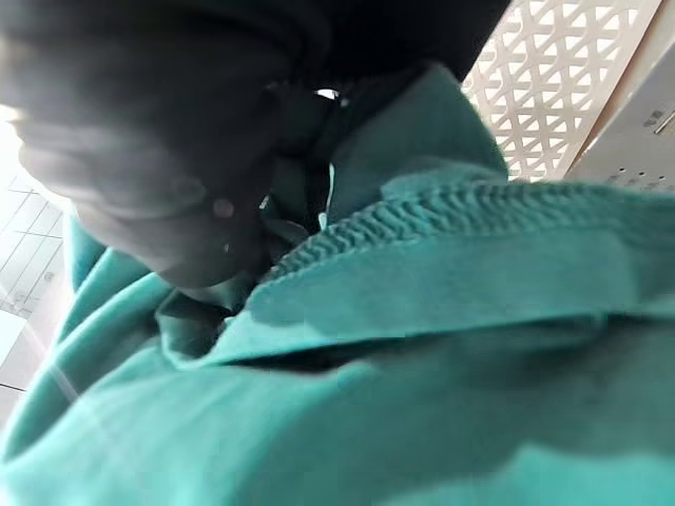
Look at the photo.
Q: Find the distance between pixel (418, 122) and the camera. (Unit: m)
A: 0.073
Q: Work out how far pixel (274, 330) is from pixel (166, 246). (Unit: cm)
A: 2.7
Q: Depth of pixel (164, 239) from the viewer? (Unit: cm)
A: 6.3
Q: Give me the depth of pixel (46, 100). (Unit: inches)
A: 1.7
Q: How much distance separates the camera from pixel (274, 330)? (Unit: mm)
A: 61
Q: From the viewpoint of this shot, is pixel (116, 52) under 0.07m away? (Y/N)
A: Y.
